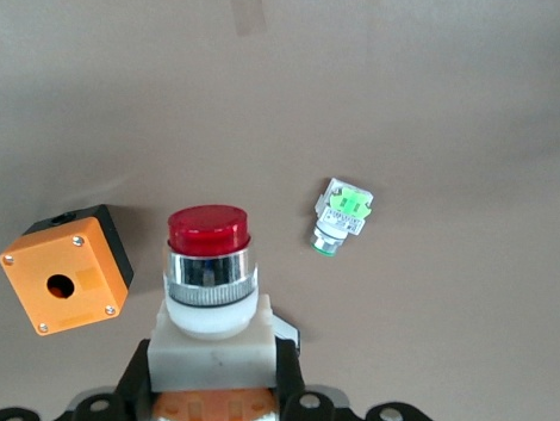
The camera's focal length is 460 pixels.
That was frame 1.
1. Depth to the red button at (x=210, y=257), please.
125 mm
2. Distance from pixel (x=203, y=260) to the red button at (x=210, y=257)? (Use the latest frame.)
2 mm
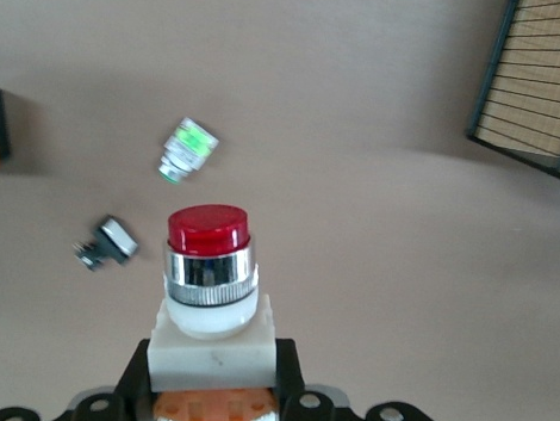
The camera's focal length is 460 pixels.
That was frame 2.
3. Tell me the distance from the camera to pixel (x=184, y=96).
468 mm
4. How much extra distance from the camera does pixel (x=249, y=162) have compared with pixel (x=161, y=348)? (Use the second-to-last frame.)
266 mm
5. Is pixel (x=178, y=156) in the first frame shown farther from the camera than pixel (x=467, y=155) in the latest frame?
no
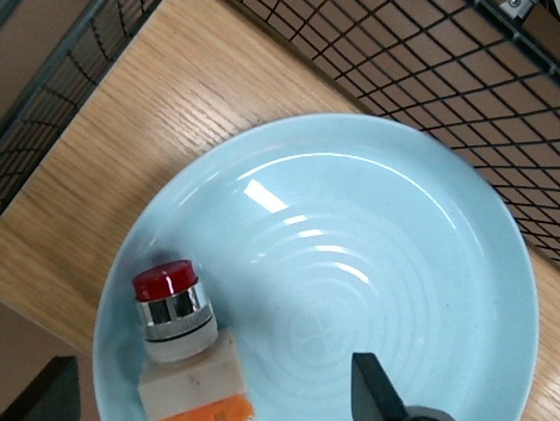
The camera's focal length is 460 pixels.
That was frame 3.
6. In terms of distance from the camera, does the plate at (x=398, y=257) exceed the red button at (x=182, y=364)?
yes
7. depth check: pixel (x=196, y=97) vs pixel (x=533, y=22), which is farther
pixel (x=533, y=22)
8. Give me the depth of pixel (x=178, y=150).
188 mm
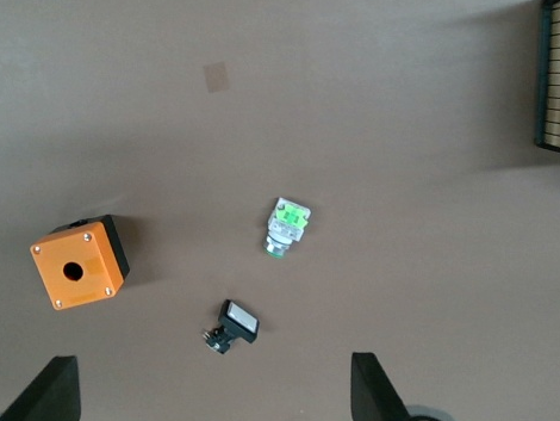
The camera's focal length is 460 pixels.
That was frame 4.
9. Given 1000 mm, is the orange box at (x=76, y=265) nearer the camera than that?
yes
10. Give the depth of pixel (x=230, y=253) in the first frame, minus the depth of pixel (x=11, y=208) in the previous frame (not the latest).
-47 mm
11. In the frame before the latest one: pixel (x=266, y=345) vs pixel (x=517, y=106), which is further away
pixel (x=266, y=345)
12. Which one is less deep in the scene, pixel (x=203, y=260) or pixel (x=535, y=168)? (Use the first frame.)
pixel (x=203, y=260)
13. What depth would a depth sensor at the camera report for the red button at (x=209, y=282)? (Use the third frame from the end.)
125 mm
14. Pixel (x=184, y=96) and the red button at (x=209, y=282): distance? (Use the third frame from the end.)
378 mm
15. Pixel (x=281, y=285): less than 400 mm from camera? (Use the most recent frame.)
no
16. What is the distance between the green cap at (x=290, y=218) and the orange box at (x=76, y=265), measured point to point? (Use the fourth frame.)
238 mm
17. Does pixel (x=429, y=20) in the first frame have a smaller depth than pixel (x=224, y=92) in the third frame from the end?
yes
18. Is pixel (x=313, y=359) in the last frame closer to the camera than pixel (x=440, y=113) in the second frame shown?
no
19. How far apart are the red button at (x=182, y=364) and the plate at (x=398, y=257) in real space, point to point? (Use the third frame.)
104 mm
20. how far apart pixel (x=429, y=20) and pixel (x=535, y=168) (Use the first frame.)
167 mm
